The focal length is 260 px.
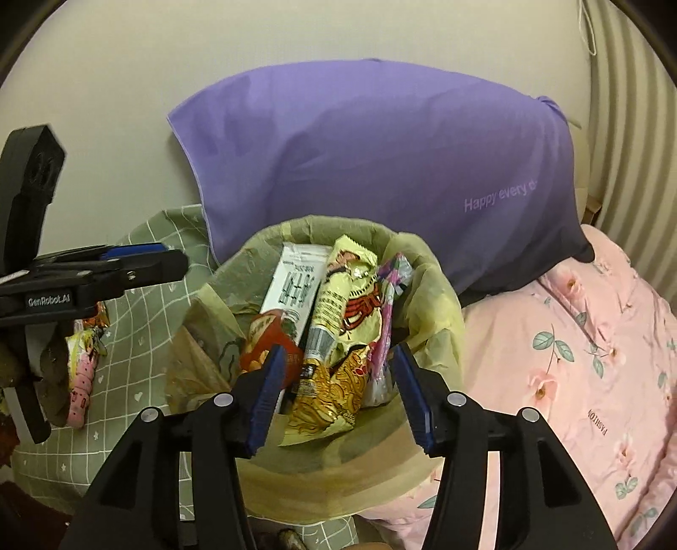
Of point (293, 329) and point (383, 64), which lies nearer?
point (293, 329)

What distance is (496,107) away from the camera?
38.9 centimetres

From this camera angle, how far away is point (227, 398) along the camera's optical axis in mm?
73

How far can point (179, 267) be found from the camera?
13.1cm

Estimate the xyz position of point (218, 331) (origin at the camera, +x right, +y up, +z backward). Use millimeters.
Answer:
(-112, -45, -224)

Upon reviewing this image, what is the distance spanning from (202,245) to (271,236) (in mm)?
217

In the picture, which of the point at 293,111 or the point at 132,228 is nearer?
the point at 293,111

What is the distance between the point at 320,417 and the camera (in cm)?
13.7

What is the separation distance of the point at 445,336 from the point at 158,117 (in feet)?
1.584

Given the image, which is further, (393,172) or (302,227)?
(393,172)

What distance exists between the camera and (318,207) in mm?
339

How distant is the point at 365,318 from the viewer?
0.172 m

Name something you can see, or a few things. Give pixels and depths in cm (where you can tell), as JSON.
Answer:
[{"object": "pink floral quilt", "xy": [593, 360]}, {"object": "white carton", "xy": [292, 288], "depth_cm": 21.1}, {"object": "red snack pack", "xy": [262, 334], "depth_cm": 19.0}, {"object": "green checked sheet", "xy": [140, 339], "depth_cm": 31.3}, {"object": "purple pillow", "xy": [381, 169], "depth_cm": 34.6}, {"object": "yellowish bag", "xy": [440, 305], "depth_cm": 14.3}]

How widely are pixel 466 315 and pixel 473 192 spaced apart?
250 millimetres

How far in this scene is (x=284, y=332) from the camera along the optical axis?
0.187 m

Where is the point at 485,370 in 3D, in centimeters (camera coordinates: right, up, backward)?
(26.0, -15.3, -39.2)

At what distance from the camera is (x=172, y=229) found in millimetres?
374

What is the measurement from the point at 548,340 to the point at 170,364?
0.626m
